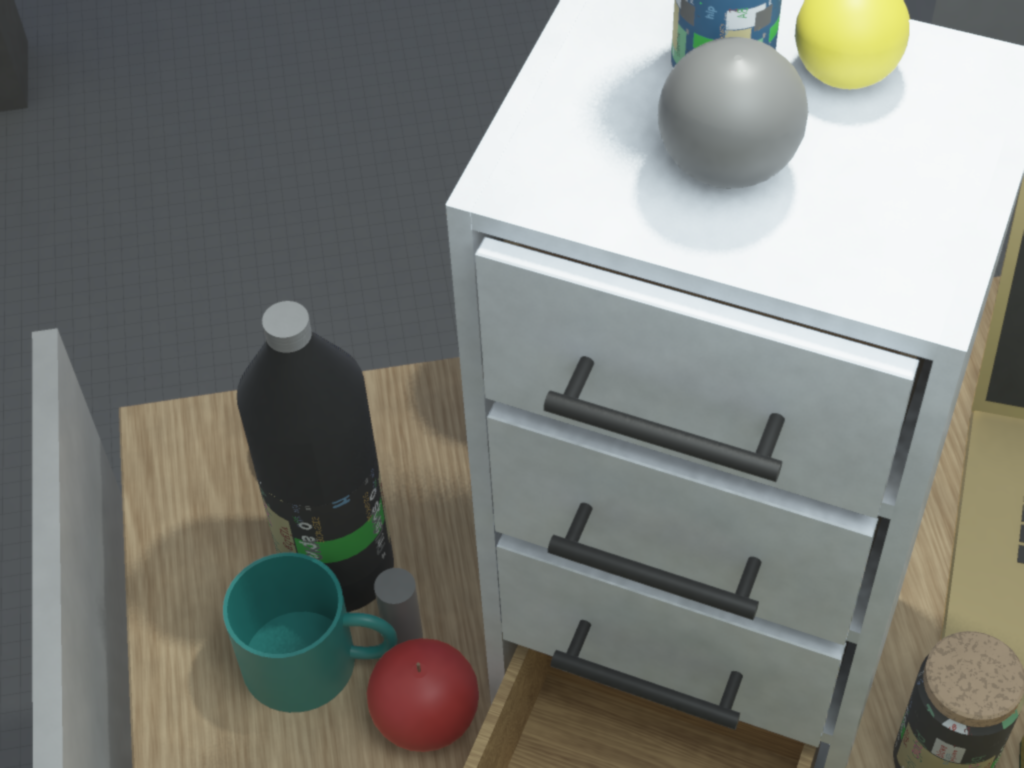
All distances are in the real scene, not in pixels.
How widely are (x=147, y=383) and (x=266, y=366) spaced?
143.9 cm

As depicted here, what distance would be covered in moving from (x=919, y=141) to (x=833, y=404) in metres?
0.142

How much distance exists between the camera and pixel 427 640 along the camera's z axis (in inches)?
50.10

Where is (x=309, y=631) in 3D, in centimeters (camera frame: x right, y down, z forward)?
(-15.5, 19.0, 134.7)

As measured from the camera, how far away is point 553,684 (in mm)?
1301

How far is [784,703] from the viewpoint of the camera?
109.1 cm

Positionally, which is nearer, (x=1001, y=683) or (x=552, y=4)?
(x=1001, y=683)

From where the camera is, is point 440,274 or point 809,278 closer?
point 809,278

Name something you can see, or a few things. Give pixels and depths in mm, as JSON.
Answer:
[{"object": "mug", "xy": [290, 621], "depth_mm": 1353}, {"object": "bottle", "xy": [316, 452], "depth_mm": 1184}]

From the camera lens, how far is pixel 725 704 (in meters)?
1.069

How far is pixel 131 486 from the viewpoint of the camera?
1436 mm

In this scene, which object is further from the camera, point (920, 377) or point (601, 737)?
point (601, 737)

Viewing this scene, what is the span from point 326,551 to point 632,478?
0.391 metres

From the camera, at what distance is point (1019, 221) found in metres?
1.386

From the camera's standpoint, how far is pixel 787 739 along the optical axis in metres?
1.239

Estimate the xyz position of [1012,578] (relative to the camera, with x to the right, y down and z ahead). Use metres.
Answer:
(0.383, 0.149, 1.346)

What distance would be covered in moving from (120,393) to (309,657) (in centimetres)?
136.6

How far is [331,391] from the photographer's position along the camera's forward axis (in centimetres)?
116.8
